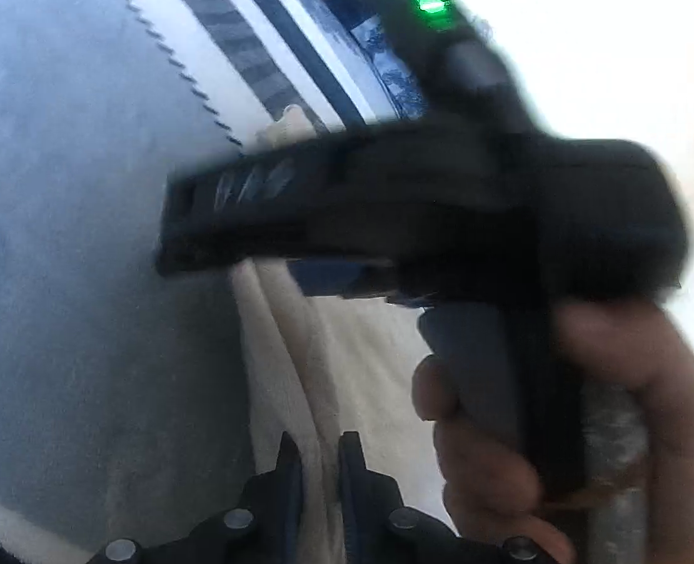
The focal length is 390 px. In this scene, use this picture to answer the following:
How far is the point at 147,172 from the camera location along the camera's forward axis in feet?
0.531

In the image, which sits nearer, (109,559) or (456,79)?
(109,559)

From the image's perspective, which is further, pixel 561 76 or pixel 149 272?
pixel 561 76

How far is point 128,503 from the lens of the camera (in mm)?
104

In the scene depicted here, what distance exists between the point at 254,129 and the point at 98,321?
7.60 inches

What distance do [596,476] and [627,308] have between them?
0.048 m

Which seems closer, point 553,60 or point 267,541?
point 267,541

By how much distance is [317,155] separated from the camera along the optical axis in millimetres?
92

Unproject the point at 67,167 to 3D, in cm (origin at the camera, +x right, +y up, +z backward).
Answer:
(-11.2, 5.2, -12.2)

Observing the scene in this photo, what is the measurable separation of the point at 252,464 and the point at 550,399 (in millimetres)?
139

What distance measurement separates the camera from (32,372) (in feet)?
0.298

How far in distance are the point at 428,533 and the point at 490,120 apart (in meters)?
0.095

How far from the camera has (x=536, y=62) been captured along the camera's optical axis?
1471mm

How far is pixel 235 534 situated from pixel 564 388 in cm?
8.7

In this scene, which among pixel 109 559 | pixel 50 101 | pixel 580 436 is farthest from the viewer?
pixel 50 101

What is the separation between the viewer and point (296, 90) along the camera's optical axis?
36.0 cm

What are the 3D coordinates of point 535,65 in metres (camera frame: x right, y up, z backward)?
(0.909, 1.080, -1.481)

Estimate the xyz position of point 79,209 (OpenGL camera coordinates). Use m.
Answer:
(-0.104, 0.033, -0.124)

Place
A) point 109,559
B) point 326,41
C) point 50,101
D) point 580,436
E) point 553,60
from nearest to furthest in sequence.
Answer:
point 109,559 → point 580,436 → point 50,101 → point 326,41 → point 553,60

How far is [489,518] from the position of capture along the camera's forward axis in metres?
0.088

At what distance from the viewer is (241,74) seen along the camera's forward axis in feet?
0.893

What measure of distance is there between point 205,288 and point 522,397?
146 millimetres

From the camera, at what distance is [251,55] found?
29.9 cm
